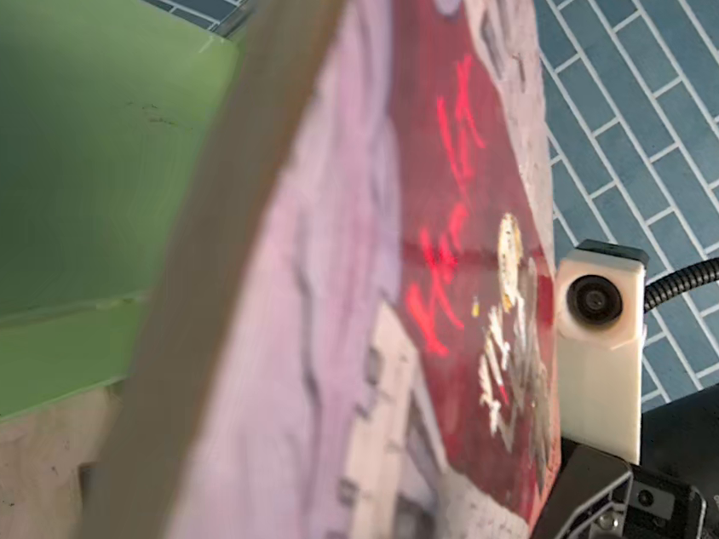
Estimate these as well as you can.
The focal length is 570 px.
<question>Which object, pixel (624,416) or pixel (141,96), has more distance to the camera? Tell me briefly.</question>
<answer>Pixel (141,96) is more distant.</answer>
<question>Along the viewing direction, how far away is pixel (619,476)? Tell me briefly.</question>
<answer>203 mm from the camera.</answer>
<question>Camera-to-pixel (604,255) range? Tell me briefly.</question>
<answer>Approximately 205 mm.</answer>
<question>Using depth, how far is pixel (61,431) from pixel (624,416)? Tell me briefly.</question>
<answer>About 473 mm apart.</answer>
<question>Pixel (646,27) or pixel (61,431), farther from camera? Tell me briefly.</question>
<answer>Pixel (646,27) is the more distant one.</answer>
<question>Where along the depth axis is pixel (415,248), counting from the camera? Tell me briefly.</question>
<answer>It's roughly 71 mm from the lens.</answer>
